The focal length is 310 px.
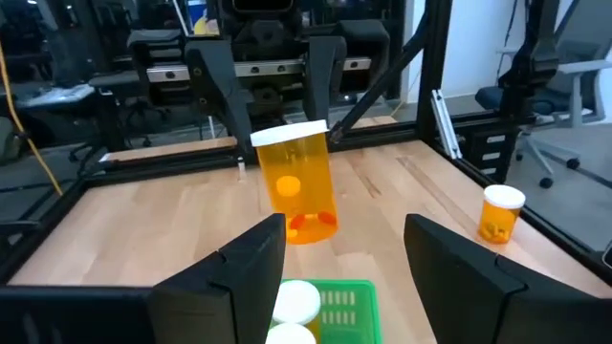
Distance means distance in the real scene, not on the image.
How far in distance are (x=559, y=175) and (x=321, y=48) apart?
8.079 feet

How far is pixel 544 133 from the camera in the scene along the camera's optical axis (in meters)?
2.503

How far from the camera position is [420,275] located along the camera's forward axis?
8.9 centimetres

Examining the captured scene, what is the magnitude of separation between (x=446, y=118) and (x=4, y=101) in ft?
7.551

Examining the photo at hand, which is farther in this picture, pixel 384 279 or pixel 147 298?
pixel 384 279

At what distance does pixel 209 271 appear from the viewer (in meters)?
0.067

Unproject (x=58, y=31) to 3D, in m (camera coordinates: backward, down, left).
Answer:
(-2.625, -1.238, 2.149)

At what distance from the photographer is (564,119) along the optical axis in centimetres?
193.1

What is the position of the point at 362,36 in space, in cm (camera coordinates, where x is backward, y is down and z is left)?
(-23.2, -10.4, -4.1)

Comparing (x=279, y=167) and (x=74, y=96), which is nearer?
(x=279, y=167)

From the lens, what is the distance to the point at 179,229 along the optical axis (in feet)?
1.579

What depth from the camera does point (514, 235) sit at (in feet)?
1.365

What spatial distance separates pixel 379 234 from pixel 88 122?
133.56 inches

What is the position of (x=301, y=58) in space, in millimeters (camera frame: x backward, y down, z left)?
(-241, -91, 5)

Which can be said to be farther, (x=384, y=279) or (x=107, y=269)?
(x=107, y=269)

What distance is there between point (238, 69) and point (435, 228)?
0.627ft

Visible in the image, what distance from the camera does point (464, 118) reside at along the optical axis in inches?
29.69

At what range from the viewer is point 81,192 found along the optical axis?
23.55 inches

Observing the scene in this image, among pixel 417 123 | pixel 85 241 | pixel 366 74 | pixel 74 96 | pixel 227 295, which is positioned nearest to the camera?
pixel 227 295

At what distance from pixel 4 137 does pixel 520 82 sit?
12.354 feet

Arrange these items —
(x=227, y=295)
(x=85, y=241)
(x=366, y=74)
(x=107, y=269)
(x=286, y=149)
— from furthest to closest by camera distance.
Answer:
(x=85, y=241), (x=107, y=269), (x=366, y=74), (x=286, y=149), (x=227, y=295)

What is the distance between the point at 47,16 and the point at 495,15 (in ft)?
13.642

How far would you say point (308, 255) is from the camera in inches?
16.28
